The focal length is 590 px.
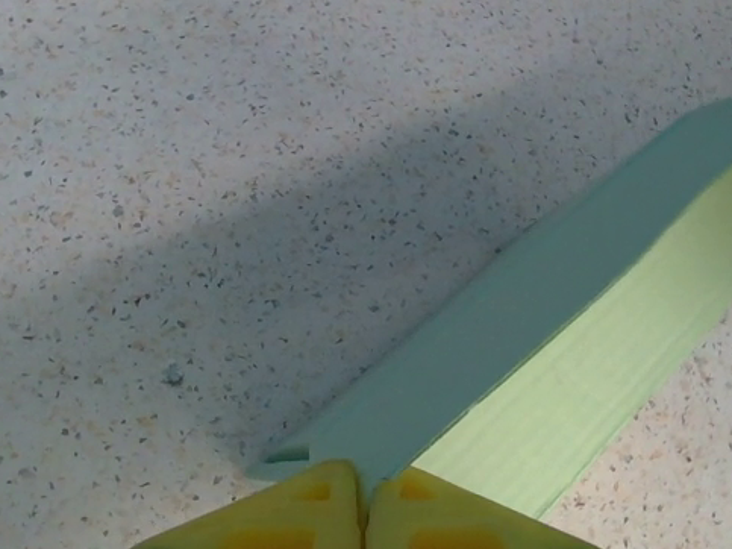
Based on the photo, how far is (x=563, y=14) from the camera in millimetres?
326

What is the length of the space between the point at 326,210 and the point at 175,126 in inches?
2.97

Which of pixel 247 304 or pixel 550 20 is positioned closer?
pixel 247 304

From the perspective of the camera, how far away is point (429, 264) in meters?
0.25

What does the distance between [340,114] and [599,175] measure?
129 mm

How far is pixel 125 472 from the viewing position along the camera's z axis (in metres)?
0.20

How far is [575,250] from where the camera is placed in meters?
0.14

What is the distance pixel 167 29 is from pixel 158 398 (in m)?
0.17

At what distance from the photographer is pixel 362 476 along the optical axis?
0.08 m

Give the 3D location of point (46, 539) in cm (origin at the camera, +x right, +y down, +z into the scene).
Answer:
(-10.5, 8.7, 18.9)

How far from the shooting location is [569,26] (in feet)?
1.06

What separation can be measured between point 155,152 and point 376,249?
0.336 feet

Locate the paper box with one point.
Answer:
(552, 322)

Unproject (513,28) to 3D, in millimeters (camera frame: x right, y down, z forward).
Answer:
(78, -131, 315)

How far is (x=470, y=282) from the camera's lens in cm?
25.4

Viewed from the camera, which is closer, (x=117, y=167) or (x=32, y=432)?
(x=32, y=432)

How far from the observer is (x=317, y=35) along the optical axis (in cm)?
28.7

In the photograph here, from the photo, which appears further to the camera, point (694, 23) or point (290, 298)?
point (694, 23)
